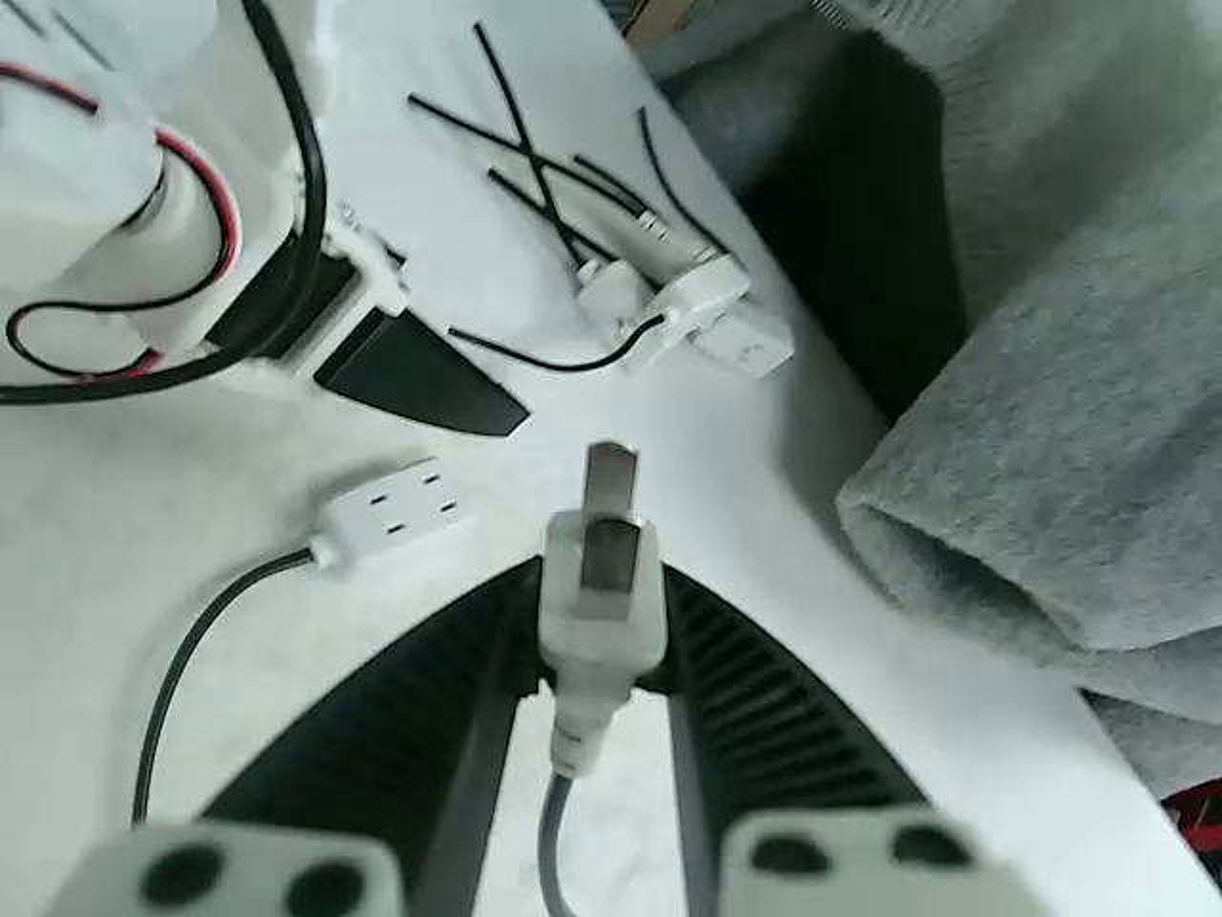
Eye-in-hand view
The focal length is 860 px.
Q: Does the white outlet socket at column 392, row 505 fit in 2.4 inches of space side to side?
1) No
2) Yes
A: 2
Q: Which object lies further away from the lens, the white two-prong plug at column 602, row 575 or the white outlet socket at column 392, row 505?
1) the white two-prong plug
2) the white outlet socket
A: 2
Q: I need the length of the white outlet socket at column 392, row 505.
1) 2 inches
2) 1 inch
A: 1
